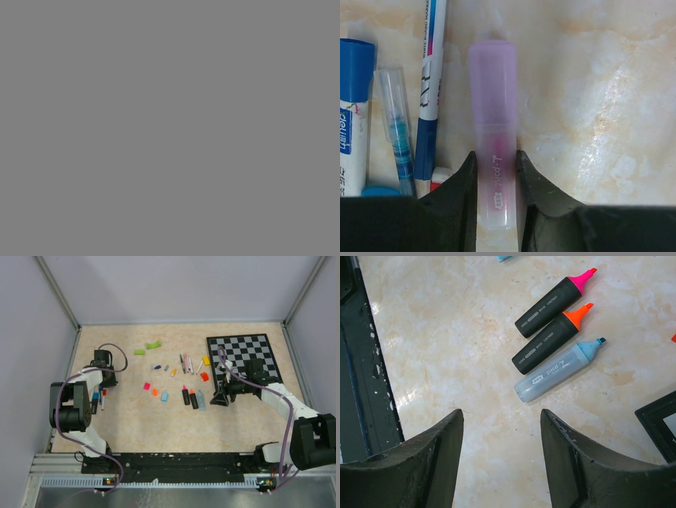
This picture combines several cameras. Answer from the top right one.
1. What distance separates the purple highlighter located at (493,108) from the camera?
12.2 cm
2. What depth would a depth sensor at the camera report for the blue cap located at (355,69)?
12.0 cm
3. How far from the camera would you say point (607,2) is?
12.1 cm
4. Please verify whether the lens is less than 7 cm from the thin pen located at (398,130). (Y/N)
N
